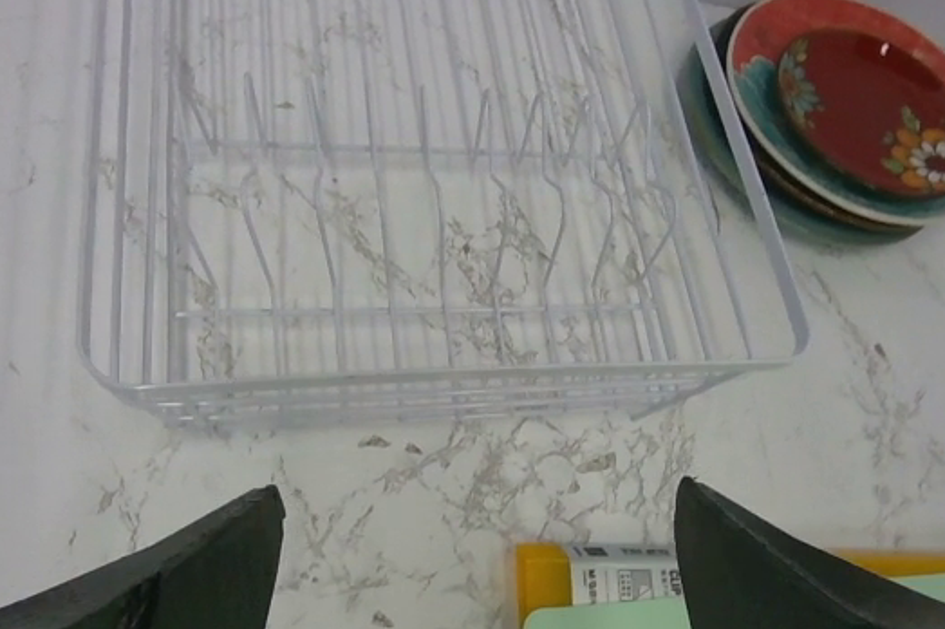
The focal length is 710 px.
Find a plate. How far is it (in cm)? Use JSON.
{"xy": [776, 22], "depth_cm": 52.8}
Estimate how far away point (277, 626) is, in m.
0.33
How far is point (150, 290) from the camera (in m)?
0.37
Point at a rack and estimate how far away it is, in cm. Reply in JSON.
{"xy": [383, 199], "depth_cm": 43.4}
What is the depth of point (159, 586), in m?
0.10
